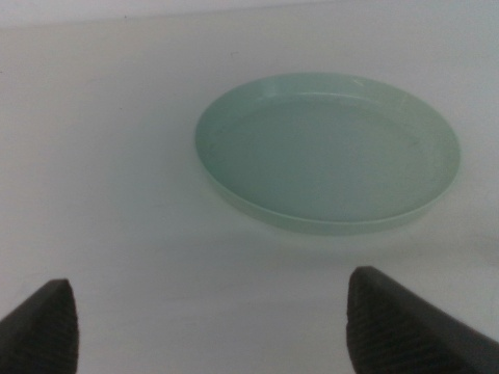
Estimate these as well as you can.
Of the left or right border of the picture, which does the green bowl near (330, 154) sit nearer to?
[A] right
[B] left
[A] right
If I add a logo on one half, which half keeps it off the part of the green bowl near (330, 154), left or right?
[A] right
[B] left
[B] left
